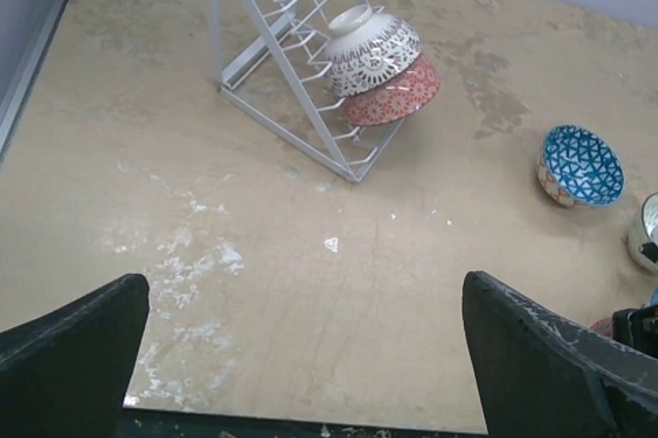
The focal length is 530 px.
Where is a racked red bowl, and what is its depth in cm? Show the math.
Pixel: (390, 96)
Endpoints: (349, 124), (435, 73)
Apparent size = sqrt((435 - 349)^2 + (124 - 73)^2) = 100 px
True size: about 10.5 cm
Distance from the camera = focal length * true size / apparent size = 530 * 10.5 / 100 = 55.6 cm
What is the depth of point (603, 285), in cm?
66.0
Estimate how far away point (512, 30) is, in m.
0.846
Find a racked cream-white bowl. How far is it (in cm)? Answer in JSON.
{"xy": [371, 52], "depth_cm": 52.0}
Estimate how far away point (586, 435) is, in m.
0.075
